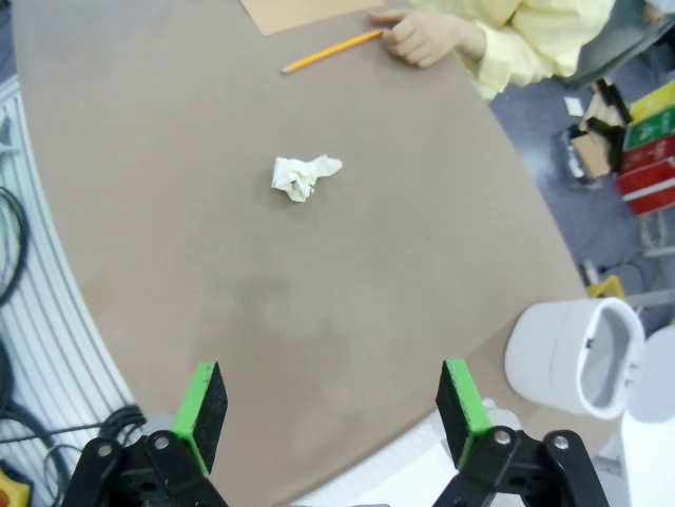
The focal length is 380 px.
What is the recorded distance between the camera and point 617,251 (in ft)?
5.547

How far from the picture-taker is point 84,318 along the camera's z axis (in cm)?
47.6

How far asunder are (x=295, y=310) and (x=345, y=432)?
0.151 metres

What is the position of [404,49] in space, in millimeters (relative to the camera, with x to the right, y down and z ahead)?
(91, -288, 457)

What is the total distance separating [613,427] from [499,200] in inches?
17.81

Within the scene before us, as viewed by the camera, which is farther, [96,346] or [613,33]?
[613,33]

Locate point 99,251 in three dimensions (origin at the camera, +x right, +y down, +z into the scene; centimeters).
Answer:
(-26.6, -1.2, 37.2)

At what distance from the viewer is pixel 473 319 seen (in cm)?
45.8

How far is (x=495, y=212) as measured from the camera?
485 mm

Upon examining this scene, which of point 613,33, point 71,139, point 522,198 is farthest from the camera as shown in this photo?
point 613,33

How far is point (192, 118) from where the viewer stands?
0.413m

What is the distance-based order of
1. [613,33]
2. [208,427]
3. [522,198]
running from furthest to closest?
1. [613,33]
2. [522,198]
3. [208,427]

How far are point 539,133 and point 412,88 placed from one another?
1.530 meters

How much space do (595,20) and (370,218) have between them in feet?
1.656

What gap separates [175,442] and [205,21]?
532mm

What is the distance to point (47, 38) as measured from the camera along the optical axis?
379 mm

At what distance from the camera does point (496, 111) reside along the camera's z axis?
160.5cm

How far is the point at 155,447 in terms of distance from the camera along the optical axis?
0.276ft

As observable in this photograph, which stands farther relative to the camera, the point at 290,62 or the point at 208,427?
the point at 290,62

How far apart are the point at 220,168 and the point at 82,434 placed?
451 millimetres

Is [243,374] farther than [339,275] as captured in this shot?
No

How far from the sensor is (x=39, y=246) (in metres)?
0.474

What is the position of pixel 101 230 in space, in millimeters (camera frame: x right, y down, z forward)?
(-265, -36, 375)
